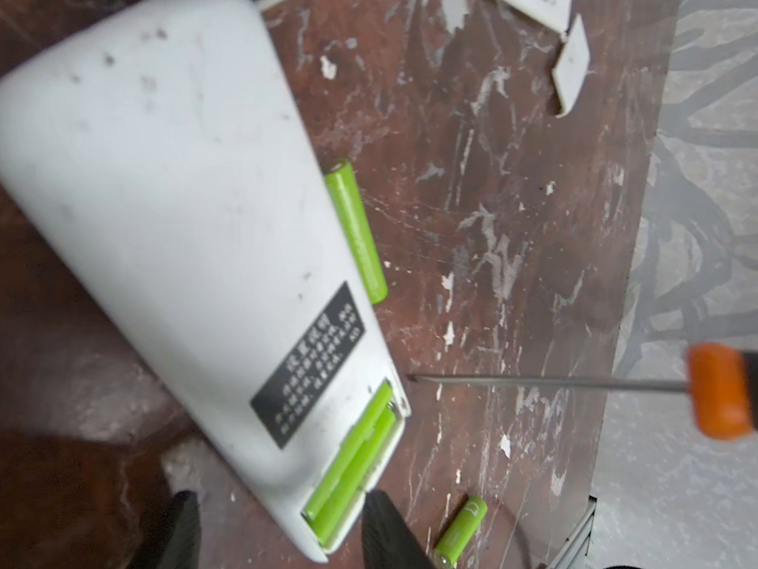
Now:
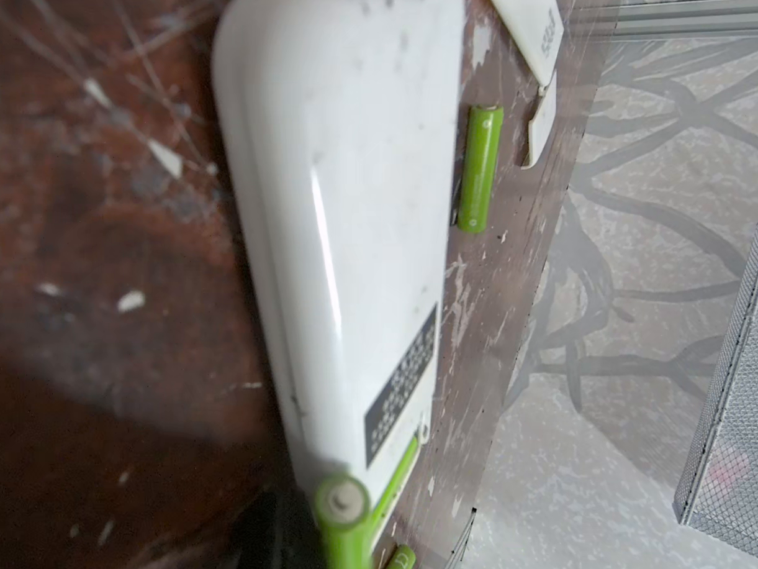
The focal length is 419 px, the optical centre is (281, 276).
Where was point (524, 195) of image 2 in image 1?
[572, 145]
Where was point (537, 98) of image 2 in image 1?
[559, 45]
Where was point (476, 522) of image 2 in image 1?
[598, 512]
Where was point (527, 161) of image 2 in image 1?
[562, 109]
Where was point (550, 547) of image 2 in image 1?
[694, 537]
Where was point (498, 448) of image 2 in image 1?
[613, 429]
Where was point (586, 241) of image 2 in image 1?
[690, 188]
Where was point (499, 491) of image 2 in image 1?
[621, 477]
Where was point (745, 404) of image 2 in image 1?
out of view
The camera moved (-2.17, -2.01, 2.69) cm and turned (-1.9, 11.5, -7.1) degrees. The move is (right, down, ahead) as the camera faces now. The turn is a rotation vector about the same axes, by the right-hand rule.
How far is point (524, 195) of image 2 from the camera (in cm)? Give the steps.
Same point in image 1: (572, 145)
Lens distortion: small, but non-square pixels can throw off triangulation
Depth ~ 29.2 cm
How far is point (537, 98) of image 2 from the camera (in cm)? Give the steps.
Same point in image 1: (559, 45)
Lens distortion: small, but non-square pixels can throw off triangulation
Depth ~ 24.3 cm
